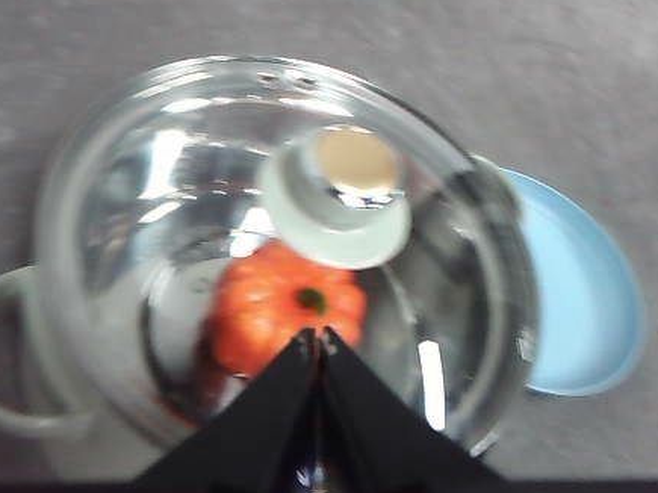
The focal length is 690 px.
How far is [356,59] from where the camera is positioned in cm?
65.0

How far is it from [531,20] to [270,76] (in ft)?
1.711

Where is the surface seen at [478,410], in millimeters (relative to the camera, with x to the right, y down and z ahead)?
(67, 74, 315)

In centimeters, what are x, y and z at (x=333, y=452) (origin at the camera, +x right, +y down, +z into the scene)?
(0.1, 3.1, 10.5)

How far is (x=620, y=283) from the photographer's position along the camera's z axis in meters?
0.560

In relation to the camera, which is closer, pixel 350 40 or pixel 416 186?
pixel 416 186

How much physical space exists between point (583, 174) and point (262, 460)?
2.080 ft

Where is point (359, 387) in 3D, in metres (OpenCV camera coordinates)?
(0.004, 0.021, 0.103)

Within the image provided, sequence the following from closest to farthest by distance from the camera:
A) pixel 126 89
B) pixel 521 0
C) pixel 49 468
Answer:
1. pixel 126 89
2. pixel 49 468
3. pixel 521 0

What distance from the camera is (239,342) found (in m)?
0.326

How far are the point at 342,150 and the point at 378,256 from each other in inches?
1.88

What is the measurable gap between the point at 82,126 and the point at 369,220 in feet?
0.468

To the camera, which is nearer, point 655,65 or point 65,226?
point 65,226

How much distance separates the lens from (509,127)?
66.5 centimetres

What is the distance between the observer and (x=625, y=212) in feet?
2.124

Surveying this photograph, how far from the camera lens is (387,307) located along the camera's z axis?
445 mm

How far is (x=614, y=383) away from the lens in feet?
1.724

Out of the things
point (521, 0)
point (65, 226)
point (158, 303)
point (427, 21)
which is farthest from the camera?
point (521, 0)

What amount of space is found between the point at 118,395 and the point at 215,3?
0.468 metres

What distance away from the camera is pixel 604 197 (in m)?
0.649

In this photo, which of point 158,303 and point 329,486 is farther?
point 158,303

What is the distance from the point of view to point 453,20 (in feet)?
2.449

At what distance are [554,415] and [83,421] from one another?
34.1 cm
